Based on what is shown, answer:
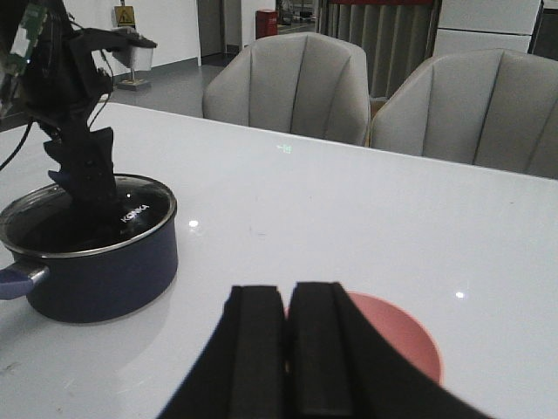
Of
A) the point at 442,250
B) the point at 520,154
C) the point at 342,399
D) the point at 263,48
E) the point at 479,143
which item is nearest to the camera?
the point at 342,399

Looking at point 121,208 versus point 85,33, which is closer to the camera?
point 85,33

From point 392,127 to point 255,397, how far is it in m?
1.05

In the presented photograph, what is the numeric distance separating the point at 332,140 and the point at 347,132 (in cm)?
6.8

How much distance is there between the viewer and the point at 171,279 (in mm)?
479

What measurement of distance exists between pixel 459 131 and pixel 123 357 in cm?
95.0

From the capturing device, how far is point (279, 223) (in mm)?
612

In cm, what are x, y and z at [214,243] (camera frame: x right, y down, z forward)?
(-8.1, 5.7, 56.4)

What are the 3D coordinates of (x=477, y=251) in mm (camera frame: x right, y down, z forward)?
(259, 68, 558)

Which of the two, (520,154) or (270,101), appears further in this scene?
(270,101)

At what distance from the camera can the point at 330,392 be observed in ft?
0.26

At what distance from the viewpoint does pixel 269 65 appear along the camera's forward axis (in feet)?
4.06

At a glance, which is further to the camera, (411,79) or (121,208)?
(411,79)

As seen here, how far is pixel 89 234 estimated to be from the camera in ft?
1.32

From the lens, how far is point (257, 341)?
3.46 inches

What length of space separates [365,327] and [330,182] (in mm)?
654

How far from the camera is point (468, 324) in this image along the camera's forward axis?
44.2cm

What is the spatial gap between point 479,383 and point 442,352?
0.131 feet

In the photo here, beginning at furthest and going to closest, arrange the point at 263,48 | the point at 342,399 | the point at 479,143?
the point at 263,48 → the point at 479,143 → the point at 342,399

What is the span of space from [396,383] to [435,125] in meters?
1.09

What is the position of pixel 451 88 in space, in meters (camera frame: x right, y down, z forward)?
(0.427, -0.270, 1.056)

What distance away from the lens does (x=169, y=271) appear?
46.6 centimetres

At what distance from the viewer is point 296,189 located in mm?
710
